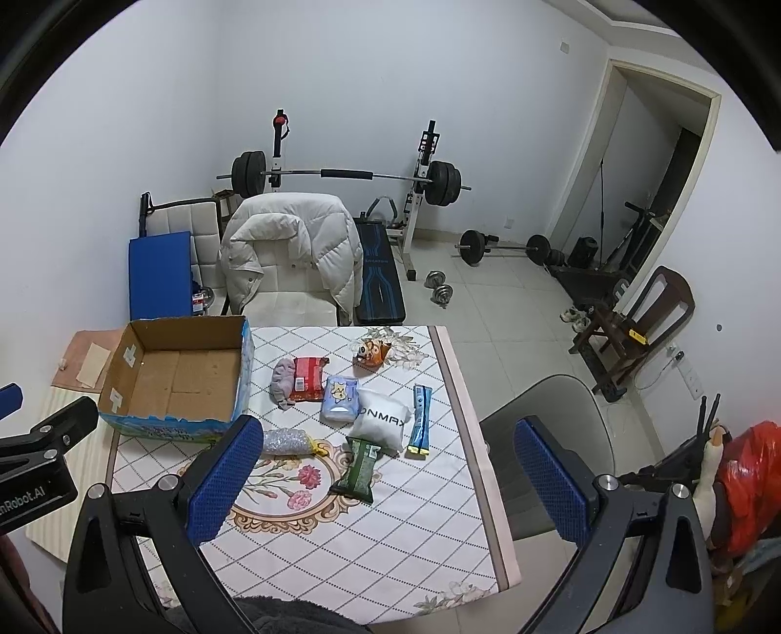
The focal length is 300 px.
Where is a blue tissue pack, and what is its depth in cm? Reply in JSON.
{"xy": [340, 399], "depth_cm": 62.9}
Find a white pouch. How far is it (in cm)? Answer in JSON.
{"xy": [381, 425], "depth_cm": 58.4}
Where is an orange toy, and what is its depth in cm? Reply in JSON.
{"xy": [372, 352], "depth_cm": 70.7}
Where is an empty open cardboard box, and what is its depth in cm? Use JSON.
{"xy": [176, 376], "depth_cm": 59.6}
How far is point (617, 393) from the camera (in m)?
1.56
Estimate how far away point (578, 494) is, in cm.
6.6
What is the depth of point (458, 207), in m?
2.29
